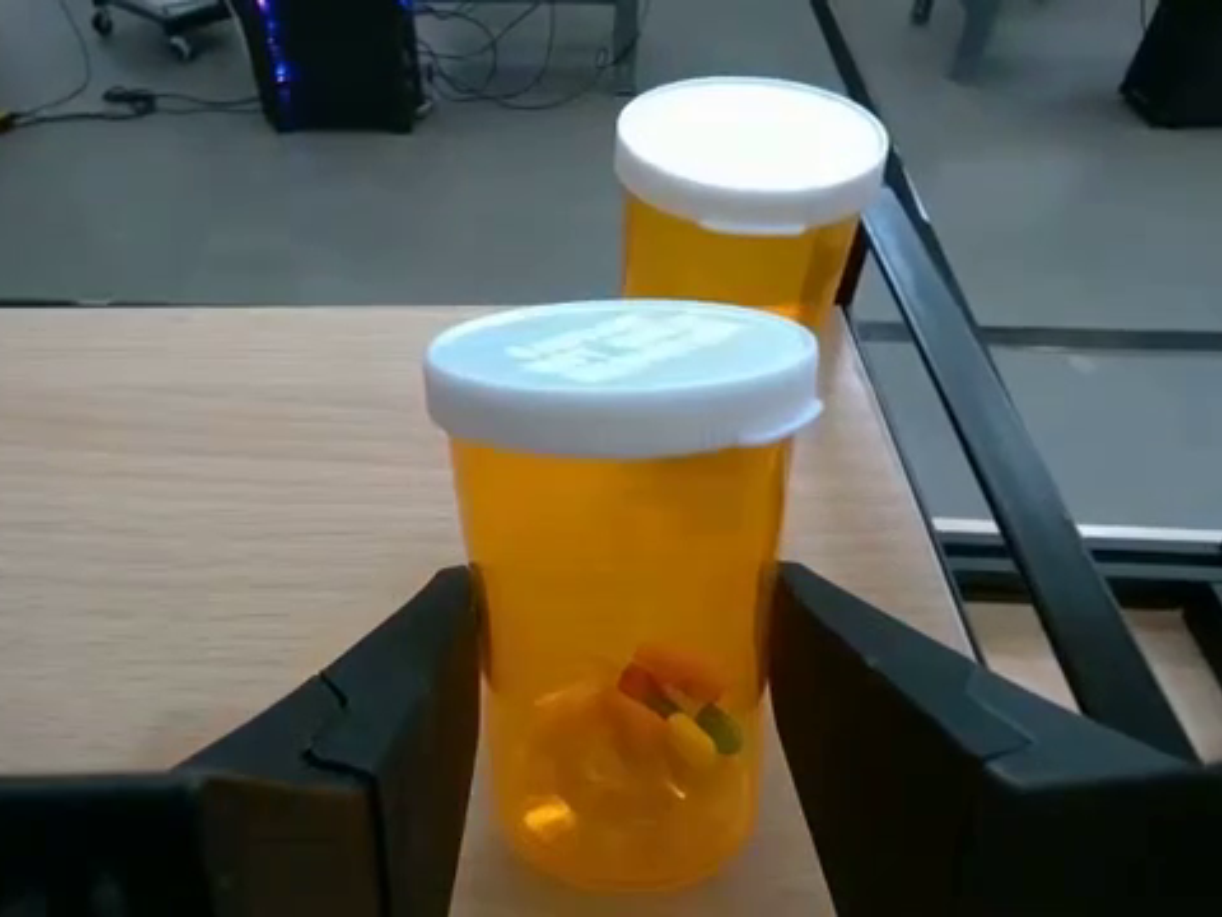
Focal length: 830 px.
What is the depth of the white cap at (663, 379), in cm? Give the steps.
Physical size ≈ 4.2 cm
Endpoints: (426, 379), (813, 379)
Size in pixels = 813 - 426 = 387 px
Depth = focal length · physical size / size in pixels = 830 · 4.2 / 387 = 9.0 cm
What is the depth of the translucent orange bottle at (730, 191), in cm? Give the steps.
Physical size ≈ 3.9 cm
Endpoints: (616, 171), (860, 215)
Size in pixels = √((860 - 616)² + (215 - 171)²) = 248 px
Depth = focal length · physical size / size in pixels = 830 · 3.9 / 248 = 13.1 cm
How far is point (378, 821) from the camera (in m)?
0.06
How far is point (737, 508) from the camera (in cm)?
9.1
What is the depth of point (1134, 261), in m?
2.20
